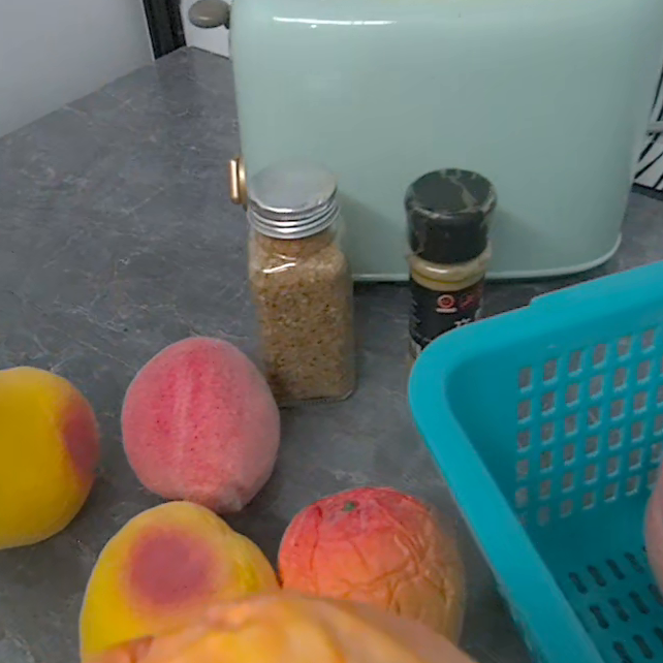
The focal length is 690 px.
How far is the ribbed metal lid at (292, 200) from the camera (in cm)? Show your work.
True size: about 4.0 cm
Edges: (247, 200), (337, 200)
Size in pixels = 337 - 247 = 90 px
Depth = focal length * true size / size in pixels = 690 * 4.0 / 90 = 30.7 cm
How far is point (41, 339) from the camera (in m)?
0.442
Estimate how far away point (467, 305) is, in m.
0.341
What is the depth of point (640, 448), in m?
0.295
